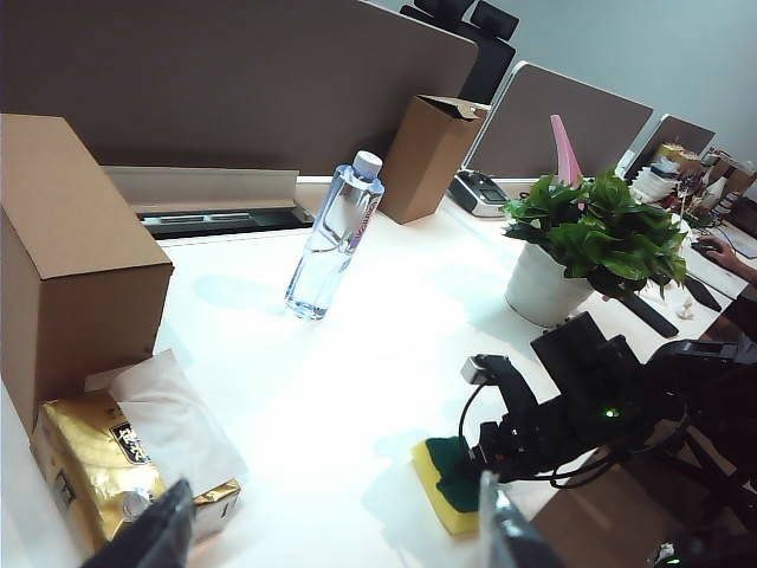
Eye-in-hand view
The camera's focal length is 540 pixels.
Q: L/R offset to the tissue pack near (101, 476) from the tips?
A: 195 mm to the left or so.
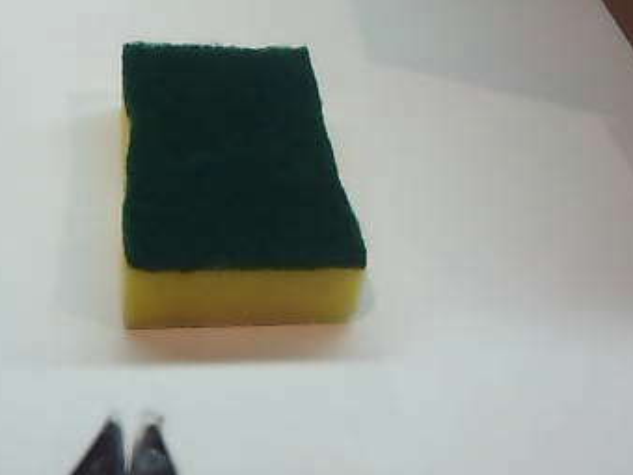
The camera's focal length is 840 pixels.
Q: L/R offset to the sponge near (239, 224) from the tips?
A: 16 mm to the right or so.
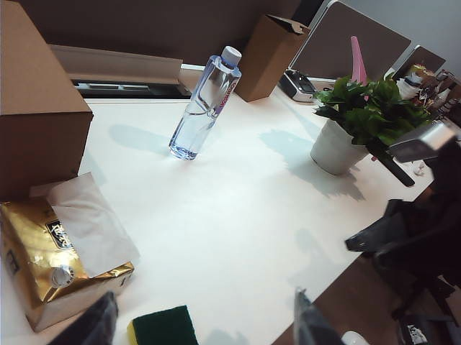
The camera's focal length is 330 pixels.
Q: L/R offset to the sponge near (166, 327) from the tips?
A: 74 mm to the left or so.
